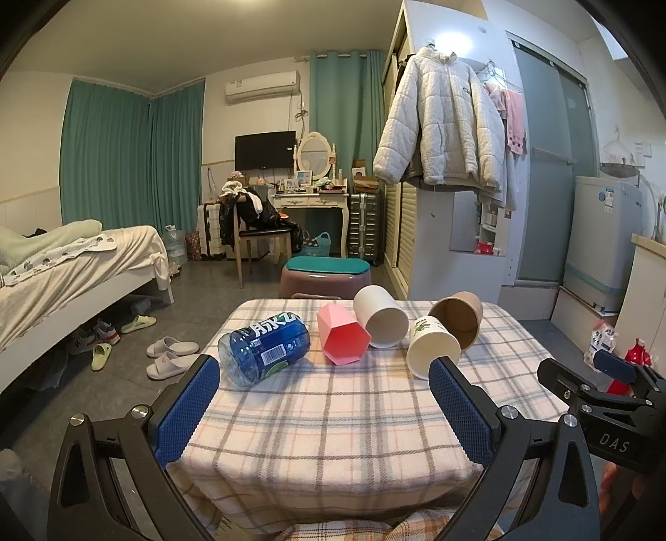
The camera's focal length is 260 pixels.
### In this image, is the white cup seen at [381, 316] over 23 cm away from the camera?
Yes.

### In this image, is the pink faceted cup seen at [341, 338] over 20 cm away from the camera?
Yes.

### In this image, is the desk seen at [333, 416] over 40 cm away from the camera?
No.

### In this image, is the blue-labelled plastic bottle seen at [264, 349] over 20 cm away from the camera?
Yes.

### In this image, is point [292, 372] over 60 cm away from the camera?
No.

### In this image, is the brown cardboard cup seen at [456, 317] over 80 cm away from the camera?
No.

